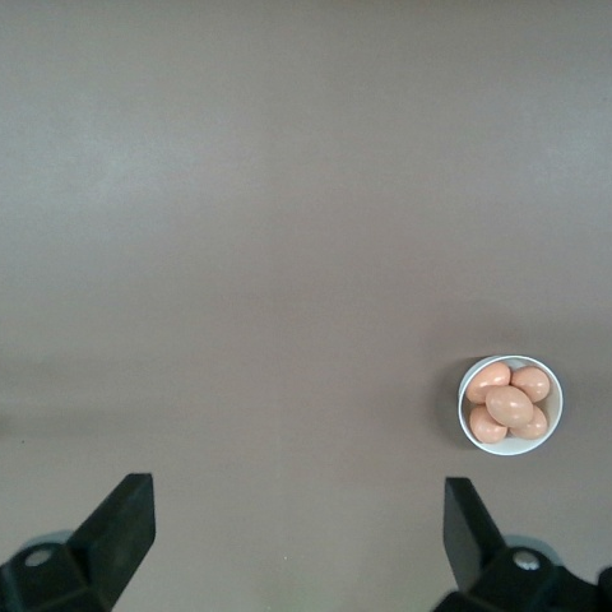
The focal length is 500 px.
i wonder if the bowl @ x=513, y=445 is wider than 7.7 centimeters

yes

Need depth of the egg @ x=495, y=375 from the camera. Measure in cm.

55 centimeters

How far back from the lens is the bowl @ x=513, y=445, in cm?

57 centimeters

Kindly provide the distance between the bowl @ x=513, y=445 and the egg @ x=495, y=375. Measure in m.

0.09 meters

